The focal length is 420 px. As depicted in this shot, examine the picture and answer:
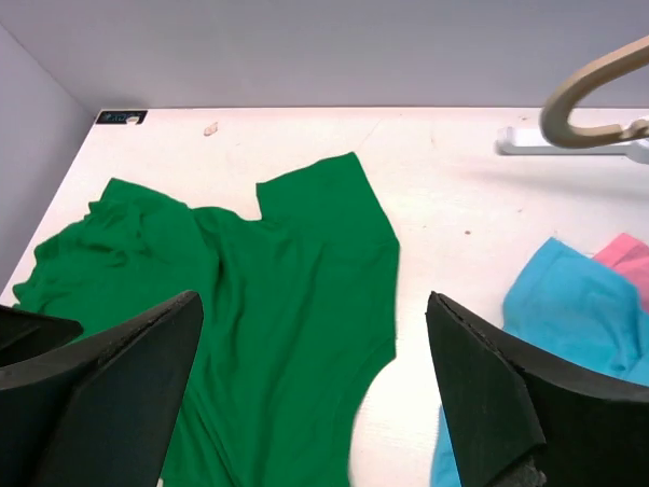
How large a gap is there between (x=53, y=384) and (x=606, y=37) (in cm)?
63.9

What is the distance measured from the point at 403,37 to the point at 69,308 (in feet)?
2.02

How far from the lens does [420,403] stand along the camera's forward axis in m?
0.46

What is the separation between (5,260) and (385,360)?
66.8cm

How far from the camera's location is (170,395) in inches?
4.79

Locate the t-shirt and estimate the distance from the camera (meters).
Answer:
[256,304], 0.563 meters

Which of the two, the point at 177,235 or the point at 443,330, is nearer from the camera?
the point at 443,330

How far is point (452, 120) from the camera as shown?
0.64 meters

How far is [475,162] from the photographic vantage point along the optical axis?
59.3 cm

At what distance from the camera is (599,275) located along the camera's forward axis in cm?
47.0

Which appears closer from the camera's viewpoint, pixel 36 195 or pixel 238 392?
pixel 238 392

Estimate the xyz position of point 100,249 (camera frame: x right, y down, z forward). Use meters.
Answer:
(-0.350, 0.010, 0.663)

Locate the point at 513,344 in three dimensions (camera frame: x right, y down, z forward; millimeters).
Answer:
(44, 23, 96)

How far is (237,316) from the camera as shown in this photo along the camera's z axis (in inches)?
21.64

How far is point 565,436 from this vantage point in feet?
0.20

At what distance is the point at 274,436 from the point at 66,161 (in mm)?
680

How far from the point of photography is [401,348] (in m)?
0.50

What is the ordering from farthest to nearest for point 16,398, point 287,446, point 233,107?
point 233,107 → point 287,446 → point 16,398
